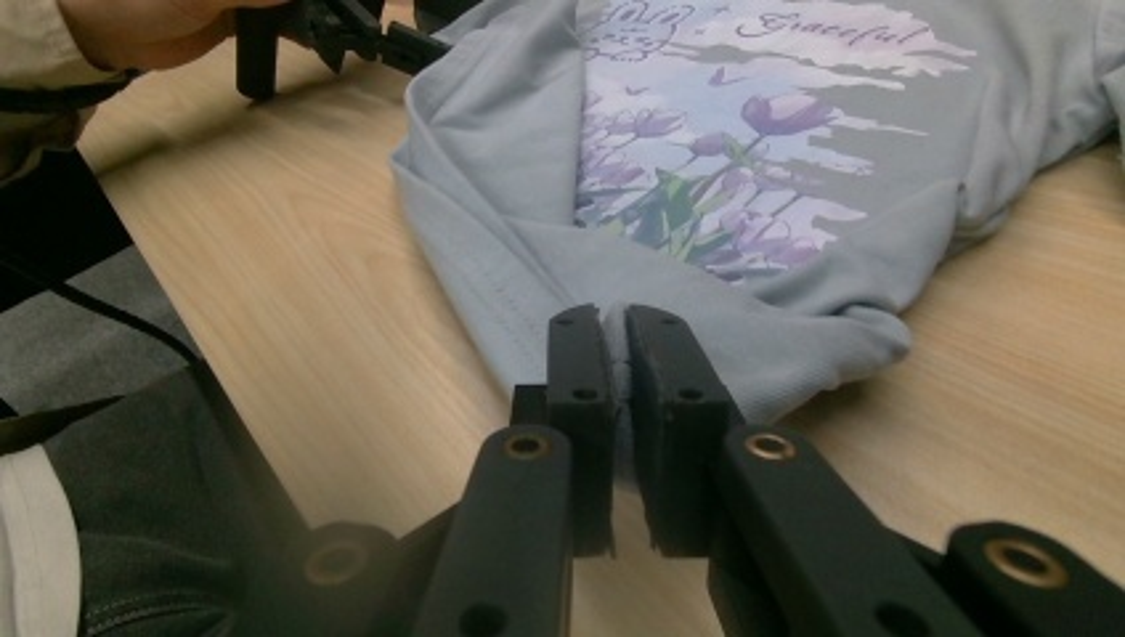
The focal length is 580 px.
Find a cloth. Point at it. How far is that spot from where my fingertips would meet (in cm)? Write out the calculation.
Where the fingertips would meet: pixel (607, 351), depth ≈ 11.2 cm
Cloth: pixel (916, 99), depth ≈ 21.7 cm
Forward = object depth − fingertip depth = 21.7 − 11.2 = 10.5 cm
Right of the fingertips ≈ 12.6 cm
Down from the fingertips ≈ -8.9 cm
Distance = √(forward² + right² + down²) = √(10.5² + 12.6² + (-8.9)²) = 18.7 cm
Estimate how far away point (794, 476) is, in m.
0.065
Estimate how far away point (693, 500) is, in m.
0.078
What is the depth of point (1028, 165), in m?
0.170
